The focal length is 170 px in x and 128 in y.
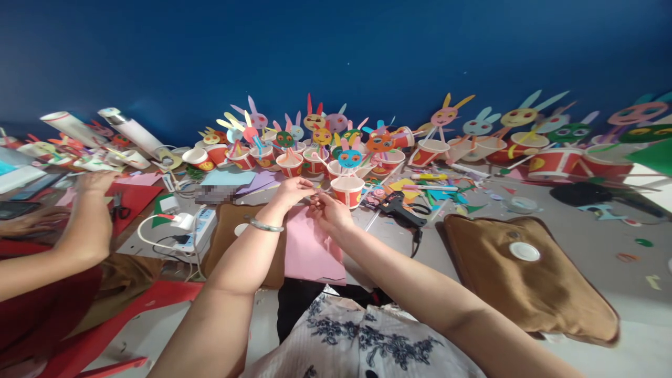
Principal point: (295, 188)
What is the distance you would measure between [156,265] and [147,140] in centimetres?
63.3

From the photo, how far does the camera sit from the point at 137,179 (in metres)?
0.590

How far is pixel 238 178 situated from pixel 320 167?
0.259 meters

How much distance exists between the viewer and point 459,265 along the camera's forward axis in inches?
12.24

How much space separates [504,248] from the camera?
0.303 metres

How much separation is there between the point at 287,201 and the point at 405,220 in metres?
0.268

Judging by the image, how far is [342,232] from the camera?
0.299 meters

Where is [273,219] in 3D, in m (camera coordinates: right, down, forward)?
(-0.042, 0.078, 0.318)

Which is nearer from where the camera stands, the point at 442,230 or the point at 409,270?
the point at 409,270

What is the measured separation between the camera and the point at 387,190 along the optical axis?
45.1 centimetres

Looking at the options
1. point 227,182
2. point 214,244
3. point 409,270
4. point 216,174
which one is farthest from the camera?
point 216,174

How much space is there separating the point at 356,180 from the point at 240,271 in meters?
0.329

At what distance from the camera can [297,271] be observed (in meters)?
0.331

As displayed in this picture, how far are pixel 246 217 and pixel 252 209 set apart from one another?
0.097 ft

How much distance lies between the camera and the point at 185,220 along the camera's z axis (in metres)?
0.363

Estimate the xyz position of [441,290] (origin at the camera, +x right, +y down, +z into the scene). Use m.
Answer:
(0.196, 0.183, 0.226)

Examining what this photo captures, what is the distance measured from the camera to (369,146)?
40.0cm

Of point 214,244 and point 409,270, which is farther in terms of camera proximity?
point 214,244

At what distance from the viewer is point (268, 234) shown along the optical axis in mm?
302

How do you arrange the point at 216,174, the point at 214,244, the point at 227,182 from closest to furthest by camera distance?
1. the point at 214,244
2. the point at 227,182
3. the point at 216,174

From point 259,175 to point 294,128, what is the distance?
21.5 cm

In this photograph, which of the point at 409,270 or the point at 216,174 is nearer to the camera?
the point at 409,270

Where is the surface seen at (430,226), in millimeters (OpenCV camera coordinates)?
(300, 113, 373)
